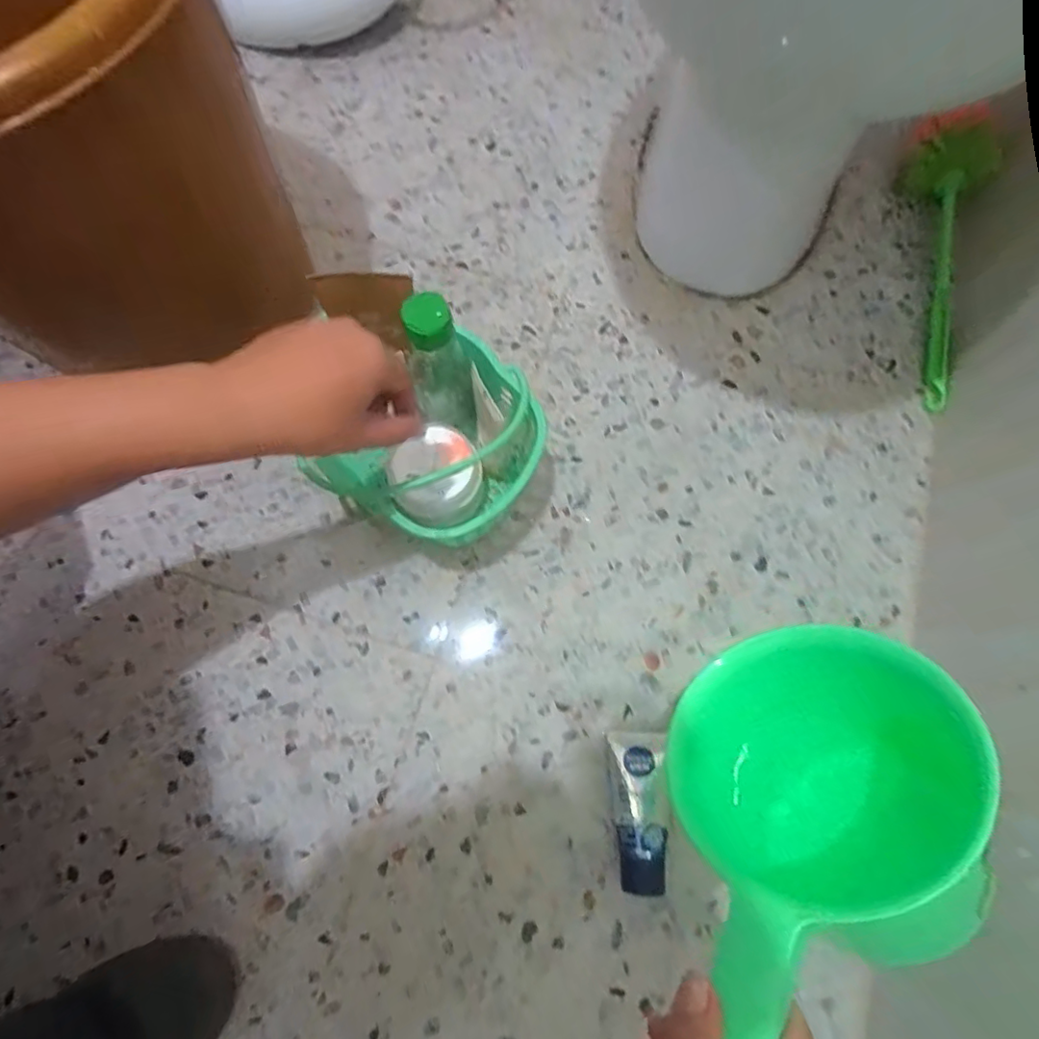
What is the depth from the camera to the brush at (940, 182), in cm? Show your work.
Edges: (987, 107), (922, 401)
Actual size parallel to the image plane ~ 31.0 cm
Size in pixels = sqrt((987 - 922)**2 + (401 - 107)**2) = 301 px
Focal length ~ 570 px
Depth = focal length * actual size / size in pixels = 570 * 31.0 / 301 = 58.7 cm
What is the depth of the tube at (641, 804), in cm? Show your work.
Edges: (635, 731), (642, 897)
Actual size parallel to the image plane ~ 13.5 cm
Size in pixels = sqrt((642 - 635)**2 + (897 - 731)**2) = 166 px
Depth = focal length * actual size / size in pixels = 570 * 13.5 / 166 = 46.4 cm
